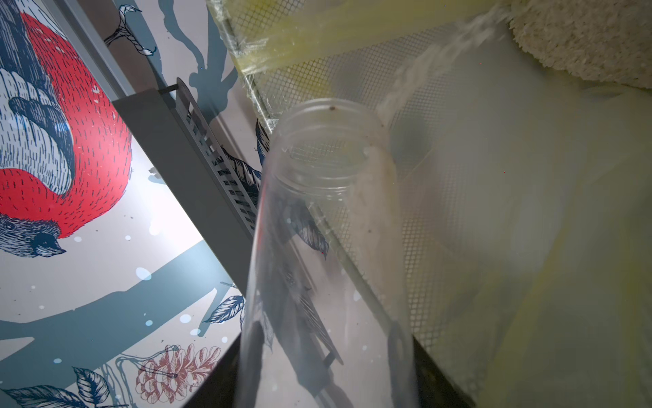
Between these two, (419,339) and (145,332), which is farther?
(145,332)

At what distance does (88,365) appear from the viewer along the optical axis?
378 millimetres

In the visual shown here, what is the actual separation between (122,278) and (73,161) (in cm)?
17.9

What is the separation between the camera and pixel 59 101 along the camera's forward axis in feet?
0.995

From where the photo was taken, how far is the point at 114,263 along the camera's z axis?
36.2 centimetres

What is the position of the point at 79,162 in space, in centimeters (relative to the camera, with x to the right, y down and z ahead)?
(-34.8, -4.9, 32.4)

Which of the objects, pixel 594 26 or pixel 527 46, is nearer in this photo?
pixel 594 26

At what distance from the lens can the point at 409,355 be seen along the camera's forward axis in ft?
0.242

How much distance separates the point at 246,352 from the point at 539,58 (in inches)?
12.42

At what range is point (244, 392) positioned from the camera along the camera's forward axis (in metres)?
0.065

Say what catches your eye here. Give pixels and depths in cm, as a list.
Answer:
- moldy rice [587, 41]: 18.1 cm

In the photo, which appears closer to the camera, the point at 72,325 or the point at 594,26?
the point at 594,26

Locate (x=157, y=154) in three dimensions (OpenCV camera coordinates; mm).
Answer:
(-150, -38, 206)

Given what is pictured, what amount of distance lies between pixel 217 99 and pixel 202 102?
22mm

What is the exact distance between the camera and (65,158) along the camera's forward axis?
1.045 ft

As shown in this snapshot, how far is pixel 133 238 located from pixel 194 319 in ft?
0.558

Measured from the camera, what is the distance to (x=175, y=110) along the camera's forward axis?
21.2 centimetres

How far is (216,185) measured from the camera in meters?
0.235
